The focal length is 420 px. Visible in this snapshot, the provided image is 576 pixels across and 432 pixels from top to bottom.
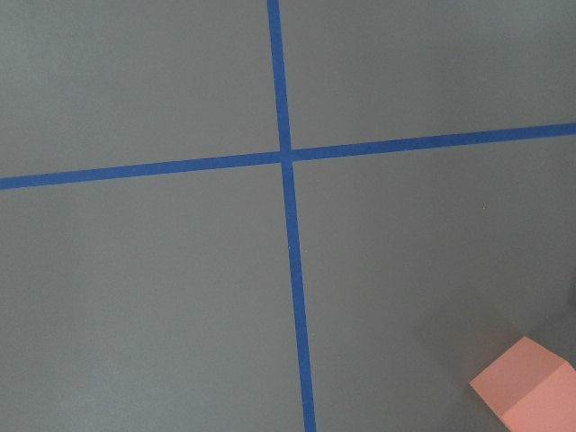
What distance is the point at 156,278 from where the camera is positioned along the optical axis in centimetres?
37.1

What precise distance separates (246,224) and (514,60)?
268 mm

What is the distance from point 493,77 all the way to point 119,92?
0.323 metres

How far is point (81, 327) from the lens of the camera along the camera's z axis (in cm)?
37.5

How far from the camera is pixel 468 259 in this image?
0.360m

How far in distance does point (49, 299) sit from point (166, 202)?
5.45 inches

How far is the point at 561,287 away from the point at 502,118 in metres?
0.154

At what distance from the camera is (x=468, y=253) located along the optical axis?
0.359 m

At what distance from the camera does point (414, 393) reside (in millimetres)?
365

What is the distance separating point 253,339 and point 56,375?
0.183m

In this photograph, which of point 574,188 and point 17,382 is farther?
point 17,382

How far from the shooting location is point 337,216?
0.363 meters

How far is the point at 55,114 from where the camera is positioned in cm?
37.0

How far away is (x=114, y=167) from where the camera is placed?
0.369m

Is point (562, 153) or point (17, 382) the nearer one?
point (562, 153)

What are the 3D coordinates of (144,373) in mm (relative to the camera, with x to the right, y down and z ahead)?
(-129, 139, 374)

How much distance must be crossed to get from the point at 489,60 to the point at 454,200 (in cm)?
12.2

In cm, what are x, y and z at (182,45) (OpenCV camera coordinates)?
(-9.2, -15.0, 36.3)

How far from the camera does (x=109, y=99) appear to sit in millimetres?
367

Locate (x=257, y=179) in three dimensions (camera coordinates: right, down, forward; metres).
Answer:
(-0.026, -0.033, 0.365)
